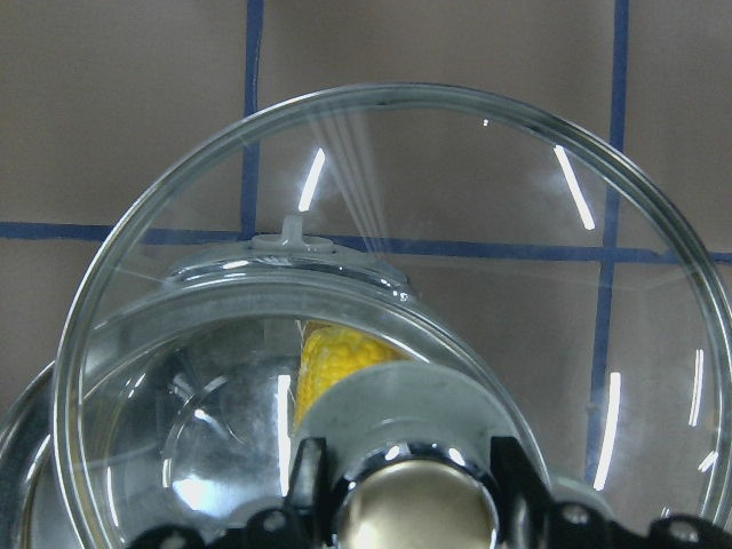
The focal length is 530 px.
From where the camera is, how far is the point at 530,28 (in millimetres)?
345

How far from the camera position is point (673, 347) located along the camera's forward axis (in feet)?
1.22

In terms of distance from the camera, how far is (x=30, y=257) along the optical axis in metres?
0.32

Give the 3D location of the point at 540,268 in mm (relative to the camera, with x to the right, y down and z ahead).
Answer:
(113, -2, 356)

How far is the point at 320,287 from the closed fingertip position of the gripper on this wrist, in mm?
86

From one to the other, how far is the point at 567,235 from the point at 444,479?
0.877ft

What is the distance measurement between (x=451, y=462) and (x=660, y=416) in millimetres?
311

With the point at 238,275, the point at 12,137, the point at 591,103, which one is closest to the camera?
the point at 238,275

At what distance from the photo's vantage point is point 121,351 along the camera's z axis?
18.8 centimetres

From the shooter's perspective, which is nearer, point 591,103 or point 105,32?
point 105,32

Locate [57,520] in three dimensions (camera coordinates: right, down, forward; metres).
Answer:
(-0.116, 0.092, 0.194)

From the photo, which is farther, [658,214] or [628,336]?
[628,336]

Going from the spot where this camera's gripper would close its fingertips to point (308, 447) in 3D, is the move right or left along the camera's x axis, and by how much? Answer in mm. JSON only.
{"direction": "left", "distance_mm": 29}

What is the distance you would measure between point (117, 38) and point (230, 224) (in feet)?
0.43

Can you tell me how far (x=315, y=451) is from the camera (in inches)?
5.70

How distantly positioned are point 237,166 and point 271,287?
14.2 cm

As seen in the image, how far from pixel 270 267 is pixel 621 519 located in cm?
32.2

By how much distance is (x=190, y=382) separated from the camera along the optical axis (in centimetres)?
22.2

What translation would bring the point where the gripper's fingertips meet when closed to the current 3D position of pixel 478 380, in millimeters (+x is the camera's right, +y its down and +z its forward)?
(35, -13, 68)

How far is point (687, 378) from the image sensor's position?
373 mm

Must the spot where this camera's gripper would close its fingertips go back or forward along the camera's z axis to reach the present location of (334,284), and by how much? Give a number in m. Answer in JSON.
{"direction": "forward", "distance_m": 0.062}

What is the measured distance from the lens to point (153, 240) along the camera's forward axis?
32.7 cm

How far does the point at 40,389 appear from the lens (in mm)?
180

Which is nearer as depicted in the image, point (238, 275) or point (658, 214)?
point (658, 214)

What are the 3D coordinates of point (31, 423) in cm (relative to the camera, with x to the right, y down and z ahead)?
(-11.6, 5.2, 17.9)

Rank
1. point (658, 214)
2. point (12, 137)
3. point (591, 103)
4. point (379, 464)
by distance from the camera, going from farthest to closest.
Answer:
point (591, 103), point (12, 137), point (658, 214), point (379, 464)

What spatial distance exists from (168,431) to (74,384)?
0.05m
